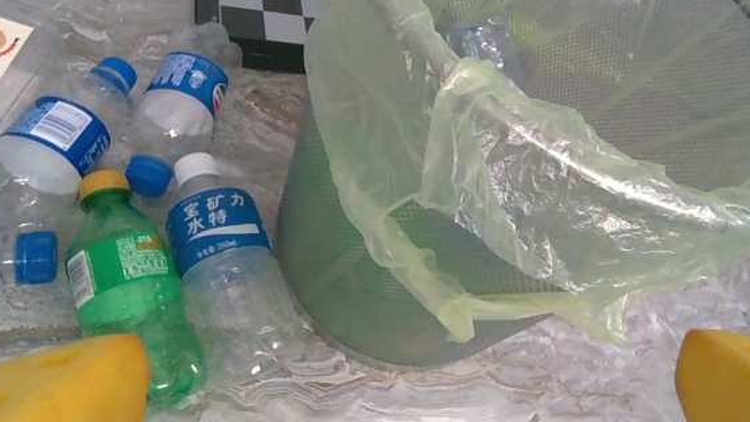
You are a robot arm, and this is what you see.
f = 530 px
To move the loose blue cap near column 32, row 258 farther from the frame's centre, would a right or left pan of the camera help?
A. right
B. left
A

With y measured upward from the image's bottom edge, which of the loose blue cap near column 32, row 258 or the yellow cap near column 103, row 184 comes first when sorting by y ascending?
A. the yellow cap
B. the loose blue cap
B

